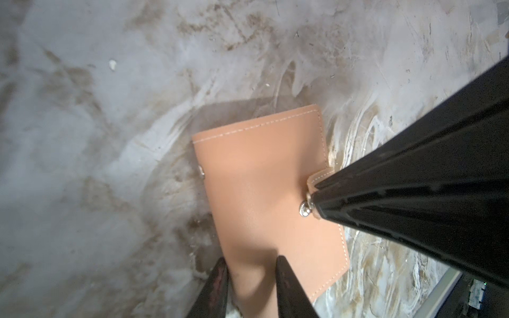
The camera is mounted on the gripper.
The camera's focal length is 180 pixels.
Prompt: How far does the TCP still need to travel forward to reach the level of the wallet?
Response: Around 1.3 centimeters.

Prompt: From the jaws, how far left or right is the wallet?
Response: 0.5 centimeters right.

Prompt: In the gripper's own coordinates, how far up or down is the wallet from its approach axis?
Response: 5.3 centimeters up.

